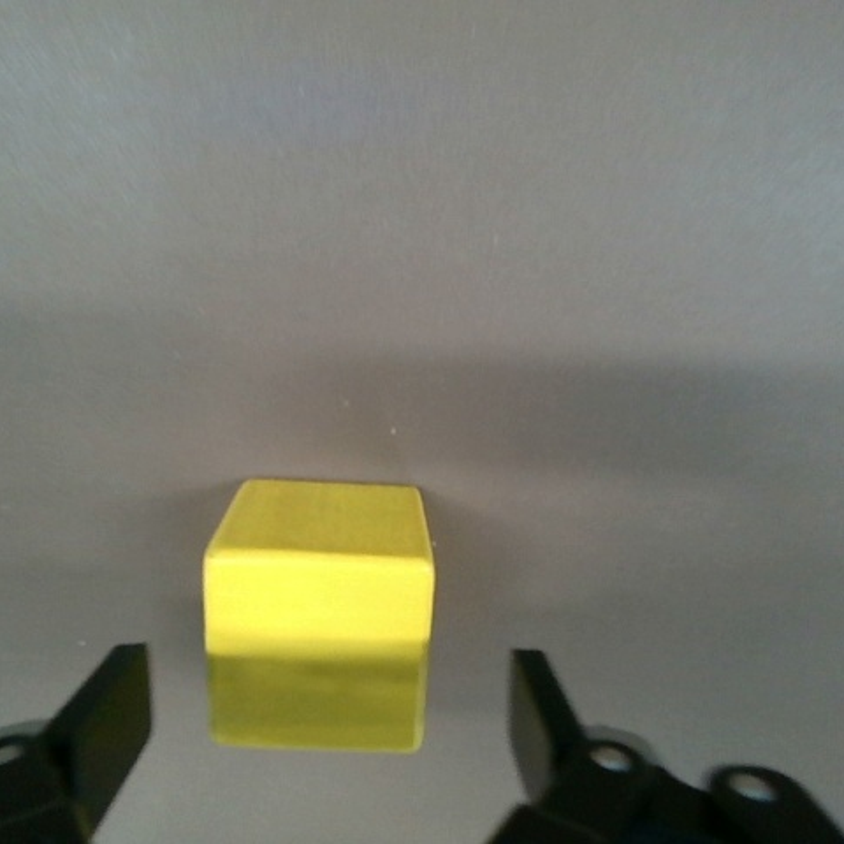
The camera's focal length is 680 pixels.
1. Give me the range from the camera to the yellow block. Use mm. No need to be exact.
142
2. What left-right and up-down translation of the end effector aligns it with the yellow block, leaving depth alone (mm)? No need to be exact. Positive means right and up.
[-2, +32]
